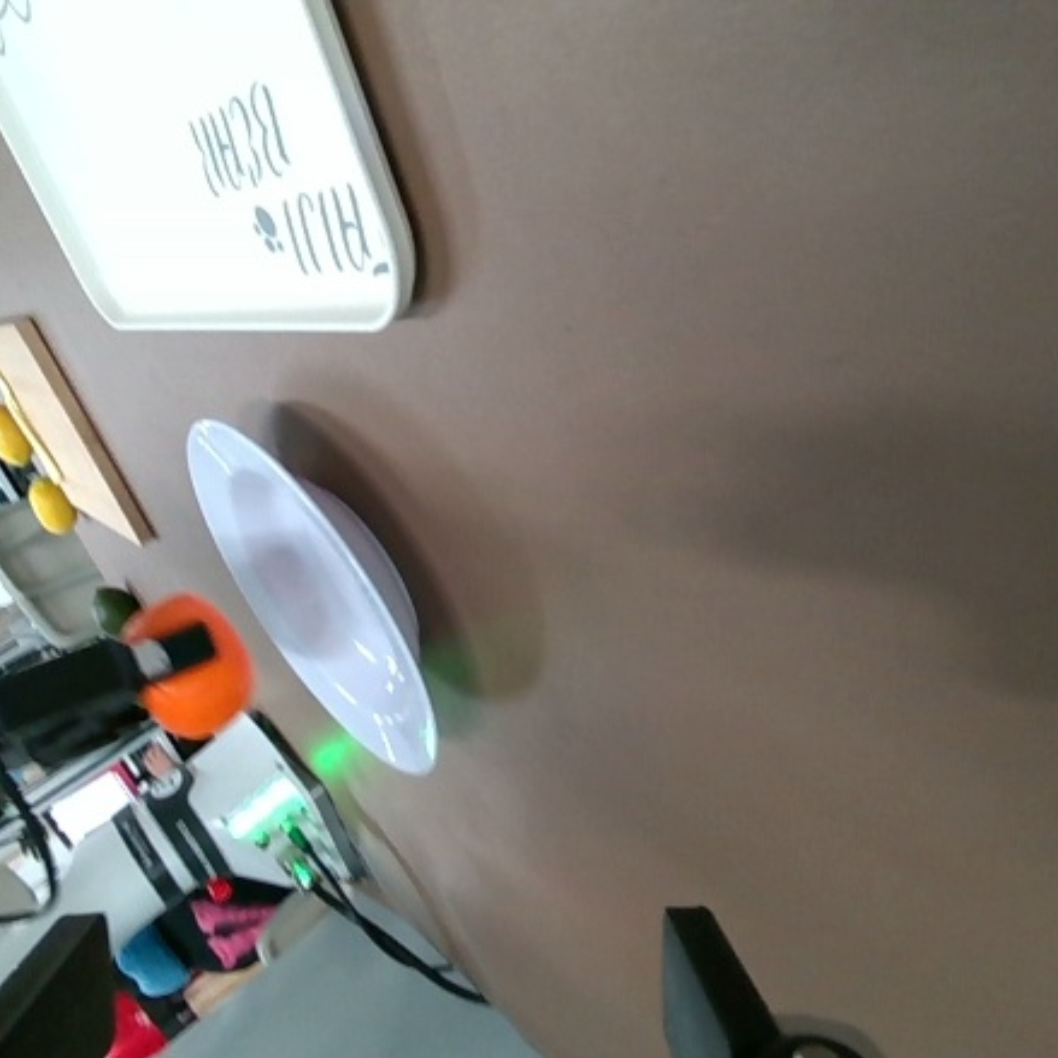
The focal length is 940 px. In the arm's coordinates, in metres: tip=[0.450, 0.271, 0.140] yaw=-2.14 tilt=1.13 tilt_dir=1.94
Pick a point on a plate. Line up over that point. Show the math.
Plate: pixel (319, 584)
Going straight down, the gripper lands at: (865, 535)
Error right in the image ≈ -0.256 m
Error up in the image ≈ -0.275 m
Image right, in the arm's axes = (cos(yaw), sin(yaw)) = (cos(-2.14), sin(-2.14)) = (-0.539, -0.842)
Image up, in the arm's axes = (-sin(yaw), cos(yaw)) = (0.842, -0.539)
Move = error right * image right + error up * image up = -0.256 * (-0.539, -0.842) + (-0.275) * (0.842, -0.539) = (-0.094, 0.364) m
Goal = tip + move = (0.450, 0.271) + (-0.094, 0.364) = (0.356, 0.635) m
Length of the move = sqrt((-0.094)^2 + 0.364^2) = 0.376 m
Lined up already (within 0.02 m)? 0.376 >= 0.02, so no
